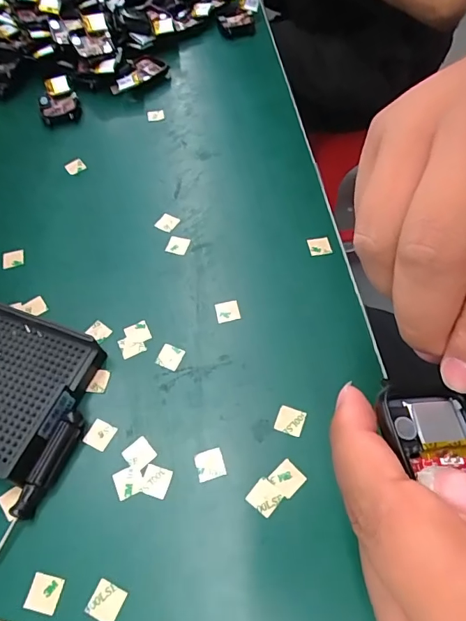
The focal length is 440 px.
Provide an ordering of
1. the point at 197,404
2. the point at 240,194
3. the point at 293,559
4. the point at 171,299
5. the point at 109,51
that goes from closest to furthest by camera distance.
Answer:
the point at 293,559
the point at 197,404
the point at 171,299
the point at 240,194
the point at 109,51

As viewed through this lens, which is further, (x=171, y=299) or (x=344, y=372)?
(x=171, y=299)

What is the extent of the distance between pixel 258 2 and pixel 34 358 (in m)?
0.463

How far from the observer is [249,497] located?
0.774 feet

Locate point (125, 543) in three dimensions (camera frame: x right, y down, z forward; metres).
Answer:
(-0.055, 0.120, 0.228)

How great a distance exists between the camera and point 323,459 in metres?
0.244

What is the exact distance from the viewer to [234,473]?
0.243 metres

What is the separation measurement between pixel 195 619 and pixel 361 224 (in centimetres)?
19.5

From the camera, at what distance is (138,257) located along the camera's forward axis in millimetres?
330

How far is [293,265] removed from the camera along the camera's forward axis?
1.040 feet

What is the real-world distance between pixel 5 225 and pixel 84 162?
0.087m

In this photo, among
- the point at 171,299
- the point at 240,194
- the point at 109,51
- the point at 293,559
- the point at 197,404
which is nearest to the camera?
the point at 293,559

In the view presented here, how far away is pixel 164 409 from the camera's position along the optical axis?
10.46 inches

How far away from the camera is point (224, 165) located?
381 millimetres

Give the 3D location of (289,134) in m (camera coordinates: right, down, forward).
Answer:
(0.053, -0.165, 0.413)

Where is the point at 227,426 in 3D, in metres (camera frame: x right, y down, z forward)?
(-0.003, 0.068, 0.257)

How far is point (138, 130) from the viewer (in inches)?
16.16

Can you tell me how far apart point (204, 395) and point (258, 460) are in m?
0.050

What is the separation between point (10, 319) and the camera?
11.46 inches

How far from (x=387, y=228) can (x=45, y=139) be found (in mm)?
378

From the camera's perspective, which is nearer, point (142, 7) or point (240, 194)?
point (240, 194)

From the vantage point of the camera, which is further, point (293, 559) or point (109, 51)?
point (109, 51)

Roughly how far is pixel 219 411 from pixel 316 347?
73 millimetres
